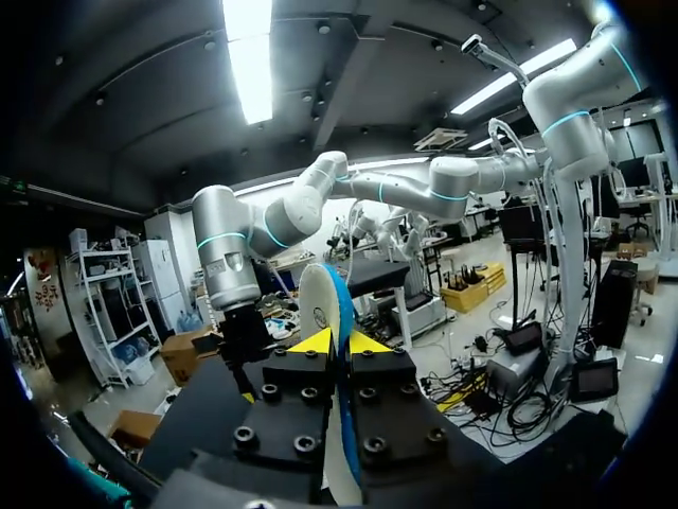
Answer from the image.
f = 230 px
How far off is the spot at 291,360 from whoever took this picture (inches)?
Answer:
around 3.1 in
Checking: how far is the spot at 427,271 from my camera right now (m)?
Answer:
around 2.251 m
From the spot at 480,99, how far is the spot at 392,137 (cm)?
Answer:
around 284.3 cm
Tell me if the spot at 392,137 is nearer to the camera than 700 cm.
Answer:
yes
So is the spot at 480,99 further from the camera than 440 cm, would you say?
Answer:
no
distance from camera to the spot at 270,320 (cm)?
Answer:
around 154.1 cm
